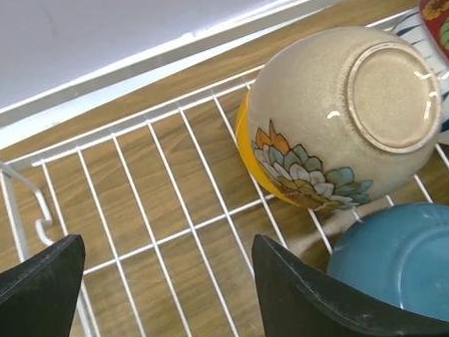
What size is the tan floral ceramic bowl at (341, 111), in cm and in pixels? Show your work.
Real size ≈ 10.0 cm
Edge pixels: (292, 45), (386, 194)
Size in pixels = √((386 - 292)² + (194 - 45)²) = 176 px
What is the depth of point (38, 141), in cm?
33.1
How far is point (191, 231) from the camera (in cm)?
30.6
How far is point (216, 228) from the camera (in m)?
0.308
